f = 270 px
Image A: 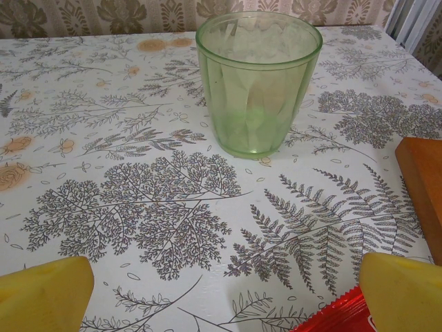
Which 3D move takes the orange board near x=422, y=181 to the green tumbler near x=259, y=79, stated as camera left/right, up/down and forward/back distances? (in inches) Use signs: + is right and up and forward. [-4.8, 2.4, -1.2]
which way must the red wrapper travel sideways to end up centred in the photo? left
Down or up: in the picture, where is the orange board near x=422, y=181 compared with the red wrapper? up
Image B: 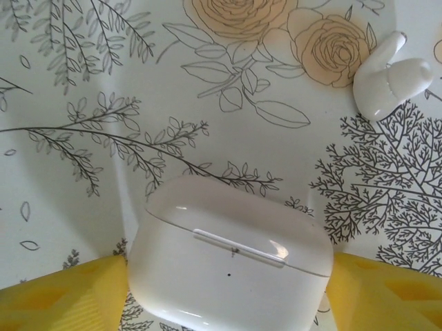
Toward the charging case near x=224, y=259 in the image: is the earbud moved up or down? down
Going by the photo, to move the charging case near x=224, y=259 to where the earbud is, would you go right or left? right
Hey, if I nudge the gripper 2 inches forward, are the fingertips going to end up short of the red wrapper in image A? no
